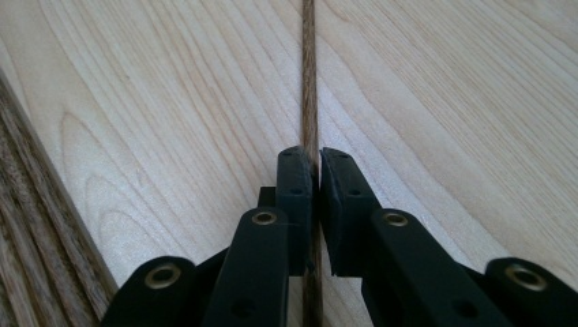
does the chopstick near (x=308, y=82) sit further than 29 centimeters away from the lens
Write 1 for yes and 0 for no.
0
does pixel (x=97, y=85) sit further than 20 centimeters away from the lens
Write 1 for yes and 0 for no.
0
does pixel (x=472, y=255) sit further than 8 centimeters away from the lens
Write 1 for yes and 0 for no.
1
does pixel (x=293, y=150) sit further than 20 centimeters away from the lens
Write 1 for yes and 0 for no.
0
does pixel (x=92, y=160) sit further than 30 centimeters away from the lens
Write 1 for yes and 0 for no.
0
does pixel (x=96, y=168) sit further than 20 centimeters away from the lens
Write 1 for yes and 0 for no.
0
